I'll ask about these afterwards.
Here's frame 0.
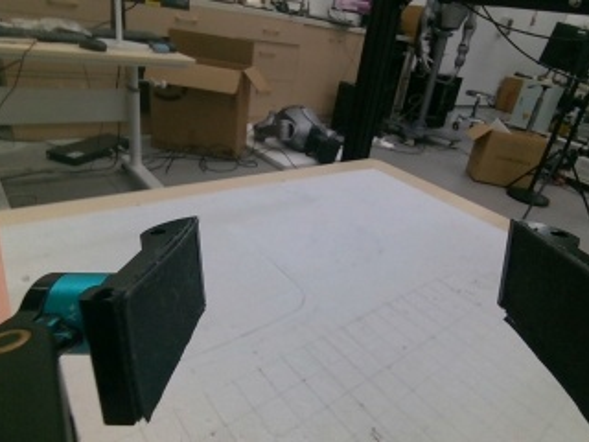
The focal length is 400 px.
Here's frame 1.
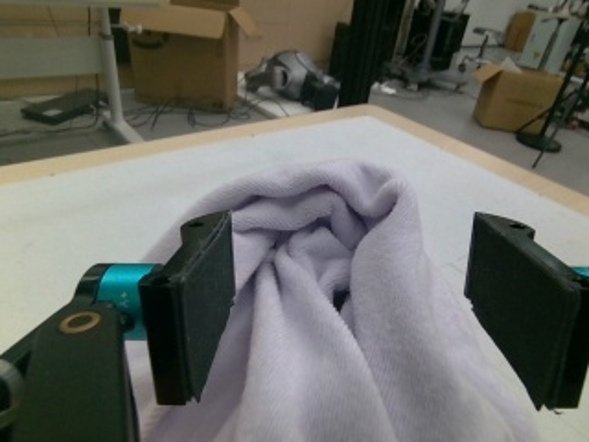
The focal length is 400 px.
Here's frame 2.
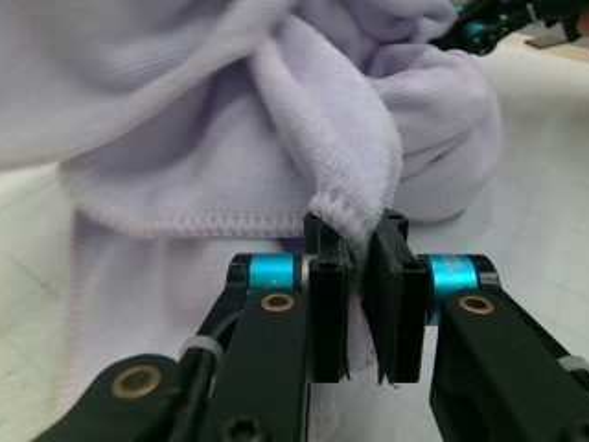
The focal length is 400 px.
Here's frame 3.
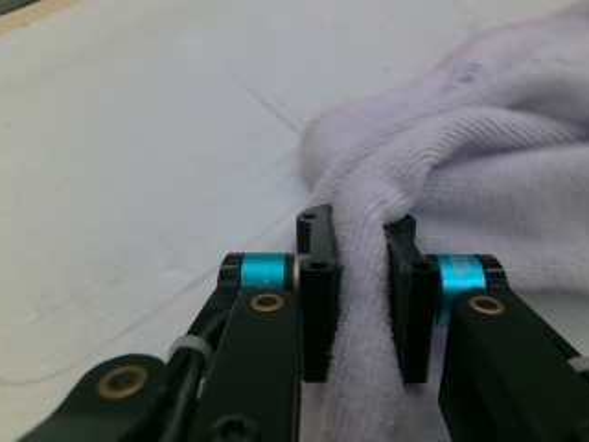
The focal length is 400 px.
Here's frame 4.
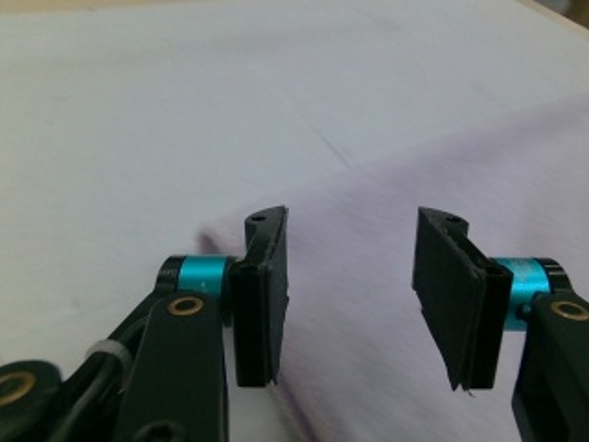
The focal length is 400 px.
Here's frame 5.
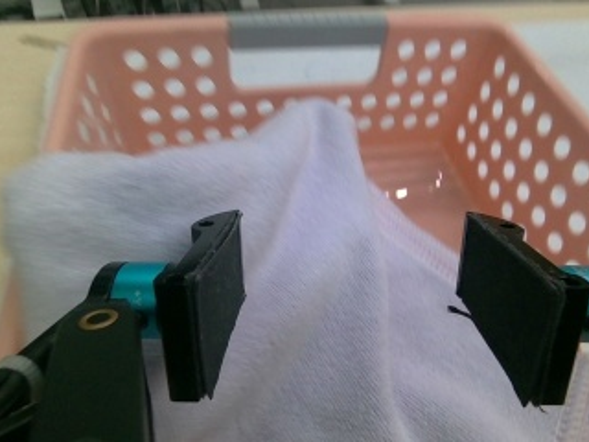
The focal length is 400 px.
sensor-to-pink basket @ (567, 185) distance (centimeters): 17
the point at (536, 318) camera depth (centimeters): 7
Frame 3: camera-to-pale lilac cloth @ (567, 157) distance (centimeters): 10
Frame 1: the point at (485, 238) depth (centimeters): 9
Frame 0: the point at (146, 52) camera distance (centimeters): 149
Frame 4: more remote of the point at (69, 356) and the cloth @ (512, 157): cloth @ (512, 157)
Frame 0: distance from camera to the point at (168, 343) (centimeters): 8
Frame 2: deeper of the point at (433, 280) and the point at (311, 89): point at (311, 89)
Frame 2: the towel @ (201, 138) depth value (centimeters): 14
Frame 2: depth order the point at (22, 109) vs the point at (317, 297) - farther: point at (22, 109)
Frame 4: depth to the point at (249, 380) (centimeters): 7
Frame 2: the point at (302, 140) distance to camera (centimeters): 10
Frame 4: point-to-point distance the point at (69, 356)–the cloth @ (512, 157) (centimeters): 22
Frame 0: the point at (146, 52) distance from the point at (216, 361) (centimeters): 150
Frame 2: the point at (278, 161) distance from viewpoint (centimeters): 12
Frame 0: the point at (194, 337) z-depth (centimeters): 29
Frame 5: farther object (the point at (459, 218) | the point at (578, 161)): point at (459, 218)
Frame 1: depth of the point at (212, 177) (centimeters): 37
